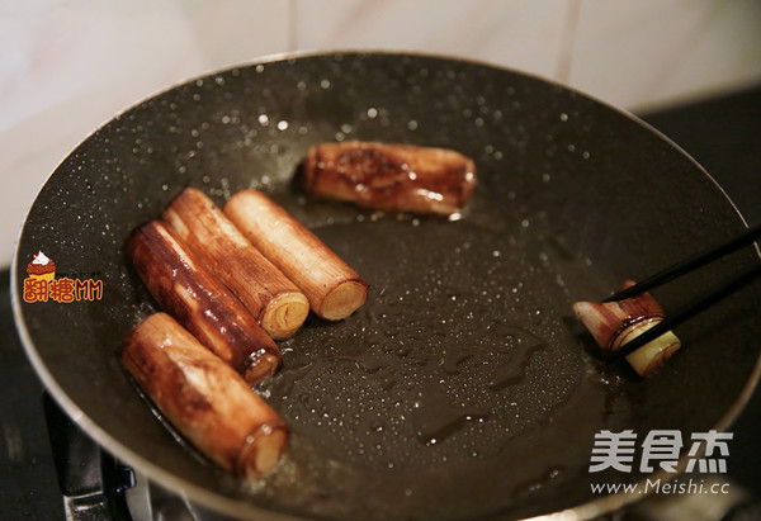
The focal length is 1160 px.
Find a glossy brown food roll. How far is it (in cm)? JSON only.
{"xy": [391, 176], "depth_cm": 42.5}
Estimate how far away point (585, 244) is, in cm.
42.3
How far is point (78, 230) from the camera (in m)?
0.37
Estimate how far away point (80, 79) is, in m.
0.43
